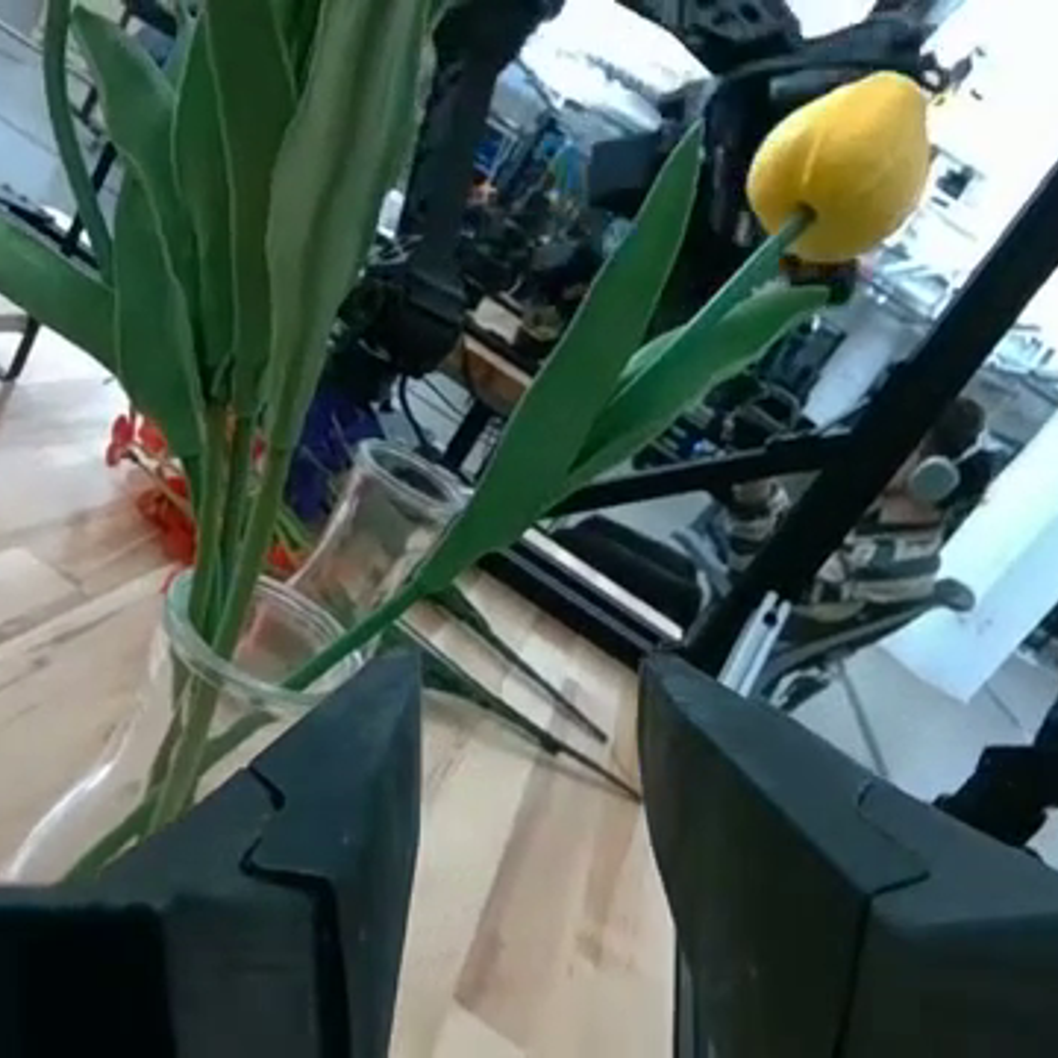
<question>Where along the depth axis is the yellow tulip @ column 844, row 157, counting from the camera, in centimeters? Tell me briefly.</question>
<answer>In camera coordinates, the yellow tulip @ column 844, row 157 has a depth of 19.3 centimeters.</answer>
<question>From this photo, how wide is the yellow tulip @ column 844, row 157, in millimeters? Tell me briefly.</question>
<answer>In reality, the yellow tulip @ column 844, row 157 is 39 millimeters wide.</answer>
